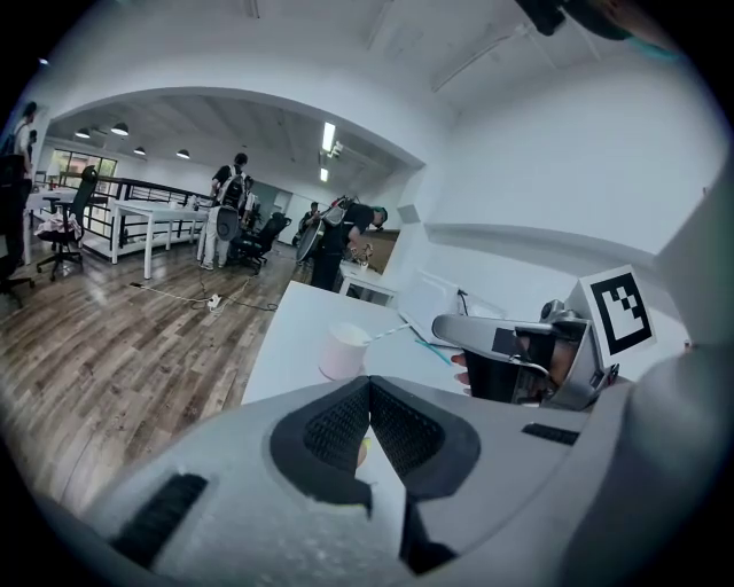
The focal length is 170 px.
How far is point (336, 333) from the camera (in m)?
0.305
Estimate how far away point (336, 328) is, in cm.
32.1
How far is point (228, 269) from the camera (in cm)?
228.4
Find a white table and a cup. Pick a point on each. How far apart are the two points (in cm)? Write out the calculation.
White table: pixel (287, 345), depth ~ 35.1 cm
Cup: pixel (344, 352), depth ~ 29.1 cm
Gap in the image plane ~ 13.6 cm
Depth gap = 35.1 - 29.1 = 6.0 cm
Straight-line distance = sqrt(gap in the image plane**2 + depth gap**2) = sqrt(13.6**2 + 6.0**2) = 14.9 cm
